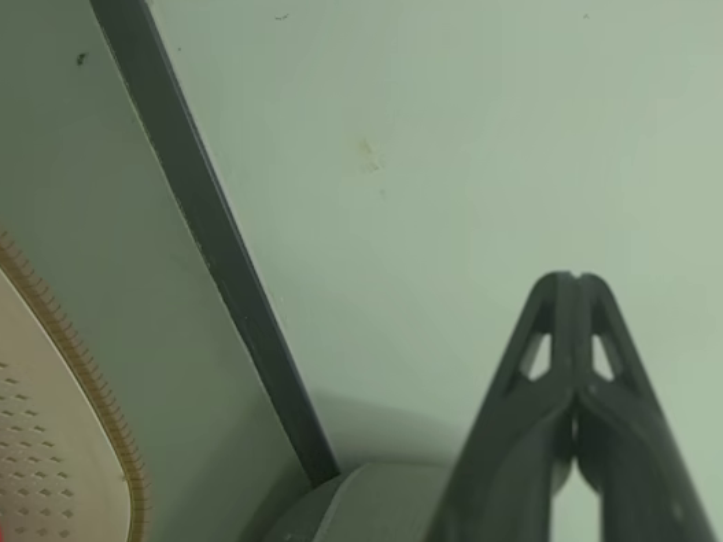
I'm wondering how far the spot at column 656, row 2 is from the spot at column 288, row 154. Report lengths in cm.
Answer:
35.9 centimeters.
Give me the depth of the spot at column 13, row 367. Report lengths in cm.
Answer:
46.2 centimeters.
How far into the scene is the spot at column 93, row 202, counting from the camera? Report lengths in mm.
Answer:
657 millimeters.
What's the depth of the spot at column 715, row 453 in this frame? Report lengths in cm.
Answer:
67.6 centimeters.
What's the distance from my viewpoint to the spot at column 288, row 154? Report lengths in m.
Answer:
0.665 meters.
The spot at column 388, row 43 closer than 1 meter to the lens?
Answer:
Yes.
